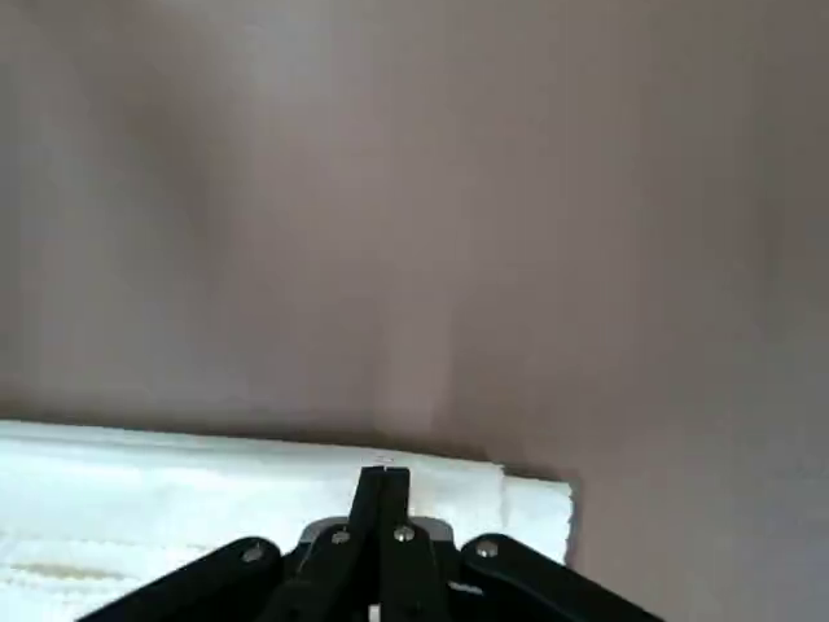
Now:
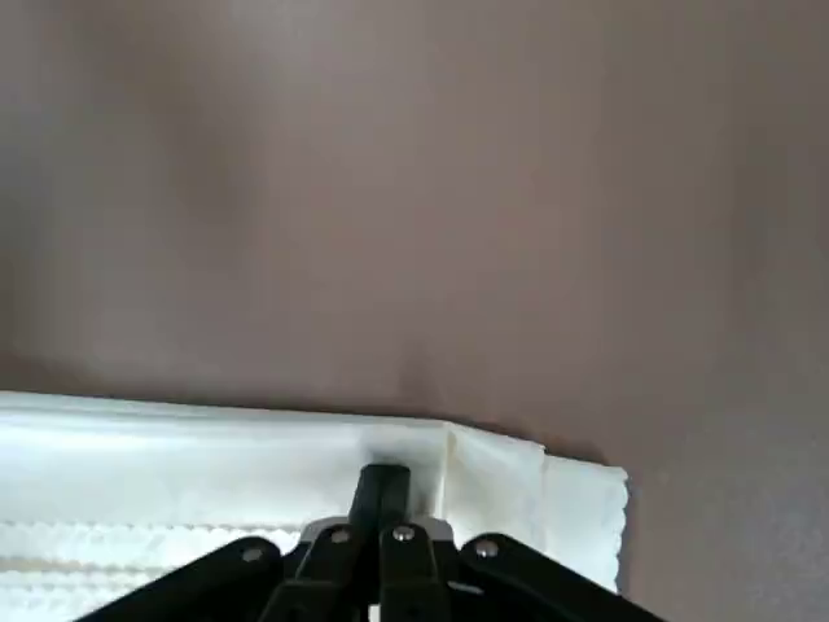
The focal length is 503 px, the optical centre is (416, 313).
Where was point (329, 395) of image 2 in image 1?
[323, 421]
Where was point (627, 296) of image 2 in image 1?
[580, 331]
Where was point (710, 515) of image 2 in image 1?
[653, 521]
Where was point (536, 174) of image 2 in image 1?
[500, 225]
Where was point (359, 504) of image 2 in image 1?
on the gripper
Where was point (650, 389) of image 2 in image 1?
[601, 412]
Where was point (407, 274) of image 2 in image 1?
[389, 314]
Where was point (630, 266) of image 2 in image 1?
[582, 305]
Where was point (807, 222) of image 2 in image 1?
[734, 265]
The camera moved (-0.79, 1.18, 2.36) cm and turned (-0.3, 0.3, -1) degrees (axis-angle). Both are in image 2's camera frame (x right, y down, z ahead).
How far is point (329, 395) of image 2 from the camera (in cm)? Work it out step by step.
Same point in image 1: (323, 421)
Lens distortion: small
Corrected for the turn = (323, 421) rotated by (0.3, -0.3, 1) degrees = (319, 417)
Disparity in y = 417 - 395 = 22 px
Pixels from centre = 417 - 313 = 104 px
Depth = (focal length × move down - pixels from centre × move ahead) / disparity = (503 × 1.18 - 104 × 2.36) / 22 = (593.54 - 245.44) / 22 = 348.1 / 22 = 15.8 cm
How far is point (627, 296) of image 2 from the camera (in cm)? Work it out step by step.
Same point in image 1: (580, 331)
Lens distortion: small
Corrected for the turn = (580, 331) rotated by (0.3, -0.3, 1) degrees = (577, 331)
Disparity in x = 577 - 627 = -50 px
Pixels from centre = 577 - 416 = 161 px
Depth = (focal length × move right - pixels from centre × move ahead) / disparity = (503 × (-0.79) - 161 × 2.36) / (-50) = (-397.37 - 379.96) / (-50) = -777.33 / (-50) = 15.5 cm
